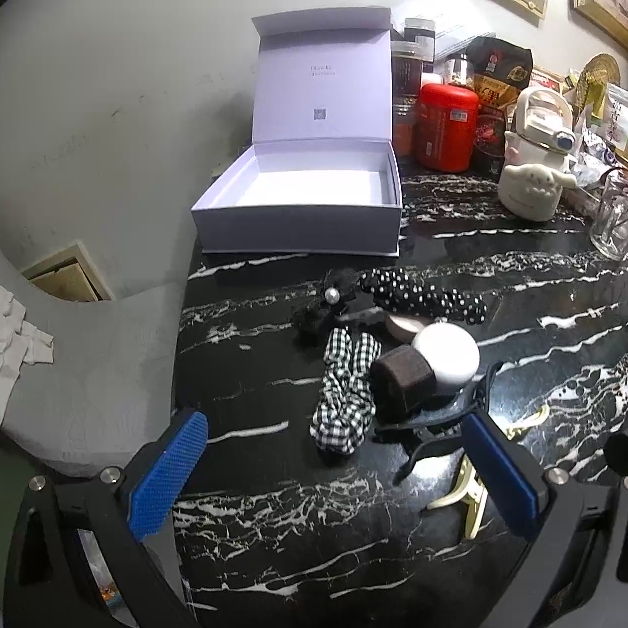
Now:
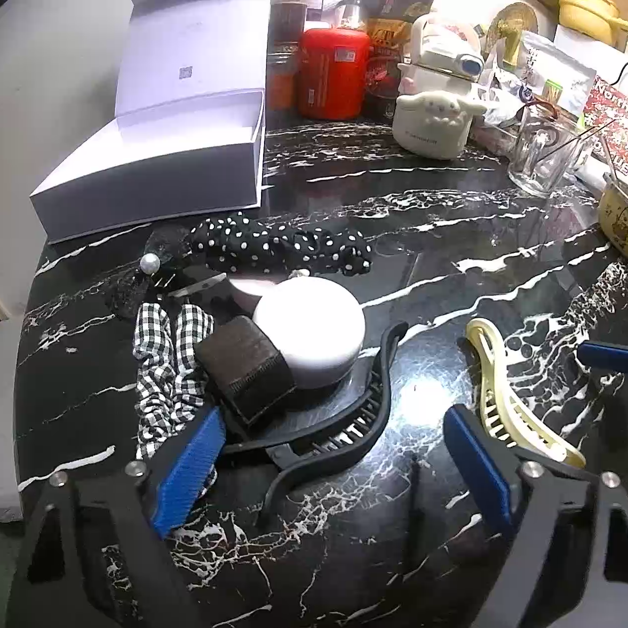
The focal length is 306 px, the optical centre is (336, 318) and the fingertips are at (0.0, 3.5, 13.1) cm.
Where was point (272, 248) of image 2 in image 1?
[425, 301]
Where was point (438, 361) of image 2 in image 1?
[518, 390]
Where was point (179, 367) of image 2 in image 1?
[353, 371]
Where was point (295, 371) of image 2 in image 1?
[438, 383]
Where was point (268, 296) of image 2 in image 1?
[421, 333]
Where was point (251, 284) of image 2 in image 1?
[406, 322]
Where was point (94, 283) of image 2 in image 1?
[261, 296]
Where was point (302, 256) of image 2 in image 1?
[444, 309]
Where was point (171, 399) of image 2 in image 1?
[345, 390]
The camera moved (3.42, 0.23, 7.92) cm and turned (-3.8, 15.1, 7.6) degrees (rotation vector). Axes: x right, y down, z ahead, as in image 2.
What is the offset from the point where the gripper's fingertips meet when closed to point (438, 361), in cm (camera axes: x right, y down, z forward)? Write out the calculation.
Same point in image 1: (518, 390)
Lens distortion: too large to triangulate
Depth ≈ 16.2 cm
Right of the camera ≈ 5.6 cm
Down from the camera ≈ 2.4 cm
Offset = (right, down, depth) − fingertips = (5.6, 2.4, 16.2) − (0.0, 3.5, 13.1) = (5.6, -1.1, 3.1) cm
Between the fingers? no
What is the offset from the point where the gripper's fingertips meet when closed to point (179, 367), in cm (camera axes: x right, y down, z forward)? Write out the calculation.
Same point in image 1: (353, 371)
Lens distortion: too large to triangulate
Depth ≈ 12.3 cm
Right of the camera ≈ -7.1 cm
Down from the camera ≈ 2.2 cm
Offset = (right, down, depth) − fingertips = (-7.1, 2.2, 12.3) − (0.0, 3.5, 13.1) = (-7.1, -1.3, -0.8) cm
Between the fingers? no
